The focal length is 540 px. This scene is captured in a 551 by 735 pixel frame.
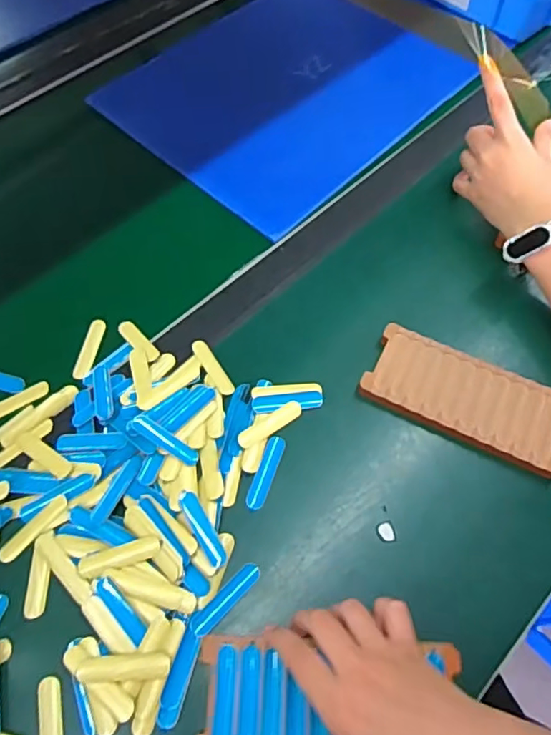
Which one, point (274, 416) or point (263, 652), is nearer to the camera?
point (263, 652)

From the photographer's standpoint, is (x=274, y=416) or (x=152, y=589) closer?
(x=152, y=589)

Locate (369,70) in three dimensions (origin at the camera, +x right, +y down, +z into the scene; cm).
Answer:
(11.9, -37.6, 65.9)

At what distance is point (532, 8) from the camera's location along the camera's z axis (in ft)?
2.127

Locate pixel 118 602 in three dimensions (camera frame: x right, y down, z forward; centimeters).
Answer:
(-11.4, 17.1, 40.6)

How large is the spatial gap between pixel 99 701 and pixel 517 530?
1.084 feet

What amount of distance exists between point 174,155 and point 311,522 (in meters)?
0.436

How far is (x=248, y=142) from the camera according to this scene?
0.634 meters

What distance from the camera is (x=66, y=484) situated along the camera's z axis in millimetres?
446

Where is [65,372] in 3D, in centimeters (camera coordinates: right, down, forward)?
(-19.4, 0.4, 50.5)

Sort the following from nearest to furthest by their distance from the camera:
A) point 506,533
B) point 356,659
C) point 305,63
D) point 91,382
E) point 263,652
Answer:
point 356,659 → point 263,652 → point 506,533 → point 91,382 → point 305,63

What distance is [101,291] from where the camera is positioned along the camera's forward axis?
555 millimetres

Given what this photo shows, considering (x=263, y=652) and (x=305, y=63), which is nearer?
(x=263, y=652)

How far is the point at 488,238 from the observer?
0.560m

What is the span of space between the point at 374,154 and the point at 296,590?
460 millimetres

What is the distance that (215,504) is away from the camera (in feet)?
1.439

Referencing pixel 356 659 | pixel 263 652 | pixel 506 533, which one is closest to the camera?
pixel 356 659

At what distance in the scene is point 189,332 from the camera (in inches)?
20.34

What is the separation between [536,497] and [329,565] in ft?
0.584

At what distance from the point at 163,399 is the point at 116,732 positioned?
23.8 cm

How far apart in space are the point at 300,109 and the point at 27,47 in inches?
15.44

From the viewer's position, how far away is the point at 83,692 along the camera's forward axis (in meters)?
0.383

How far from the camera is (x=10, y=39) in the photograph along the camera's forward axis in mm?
731
